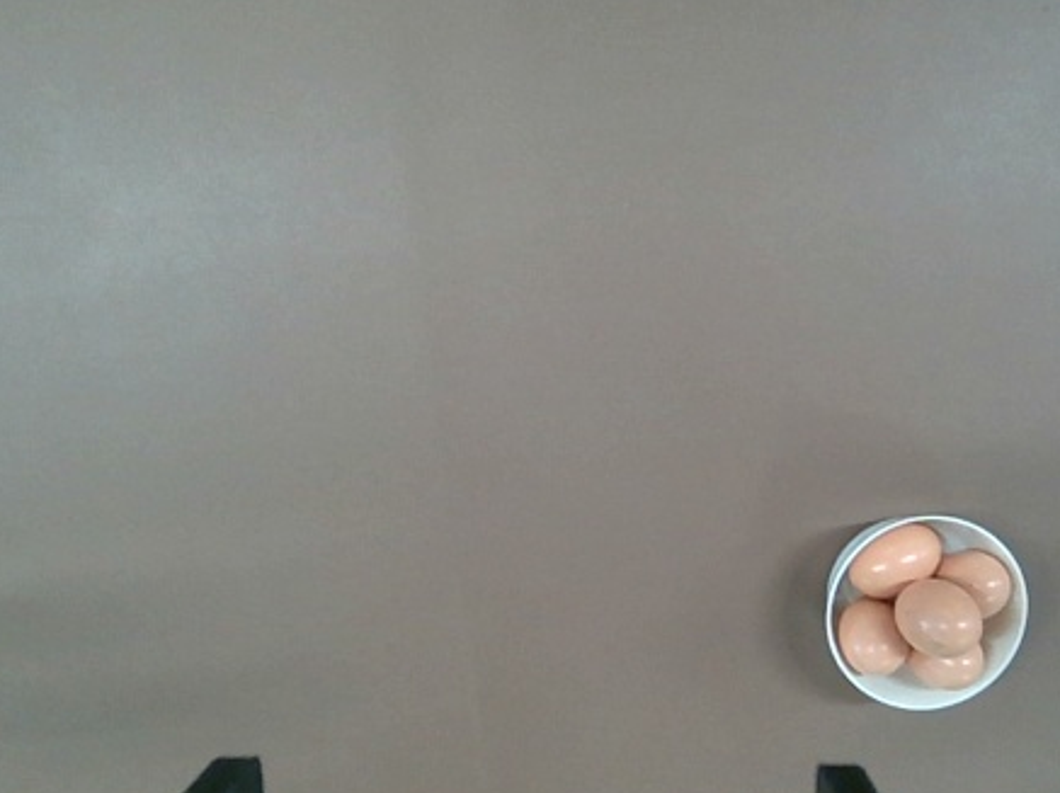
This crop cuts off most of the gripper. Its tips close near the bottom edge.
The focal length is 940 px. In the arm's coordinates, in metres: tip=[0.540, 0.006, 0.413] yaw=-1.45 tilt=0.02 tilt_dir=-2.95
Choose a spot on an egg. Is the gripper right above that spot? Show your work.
Egg: at (903, 558)
Where the gripper would land: (585, 451)
Error right in the image ≈ 0.186 m
Error up in the image ≈ -0.061 m
Image right, in the arm's axes = (cos(yaw), sin(yaw)) = (cos(-1.45), sin(-1.45)) = (0.121, -0.993)
Image up, in the arm's axes = (-sin(yaw), cos(yaw)) = (0.993, 0.121)
Move = error right × image right + error up × image up = 0.186 × (0.121, -0.993) + (-0.061) × (0.993, 0.121) = (-0.038, -0.192) m
Target = tip + move = (0.540, 0.006) + (-0.038, -0.192) = (0.502, -0.186) m
Distance to move = √((-0.038)² + (-0.192)²) = 0.196 m
Lined up (within 0.02 m)? 0.196 ≥ 0.02, so no
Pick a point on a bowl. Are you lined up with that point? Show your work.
Bowl: at (898, 687)
Where the gripper would land: (585, 451)
Error right in the image ≈ 0.185 m
Error up in the image ≈ -0.139 m
Image right, in the arm's axes = (cos(yaw), sin(yaw)) = (cos(-1.45), sin(-1.45)) = (0.121, -0.993)
Image up, in the arm's axes = (-sin(yaw), cos(yaw)) = (0.993, 0.121)
Move = error right × image right + error up × image up = 0.185 × (0.121, -0.993) + (-0.139) × (0.993, 0.121) = (-0.116, -0.201) m
Target = tip + move = (0.540, 0.006) + (-0.116, -0.201) = (0.424, -0.195) m
Distance to move = √((-0.116)² + (-0.201)²) = 0.232 m
Lined up (within 0.02 m)? 0.232 ≥ 0.02, so no
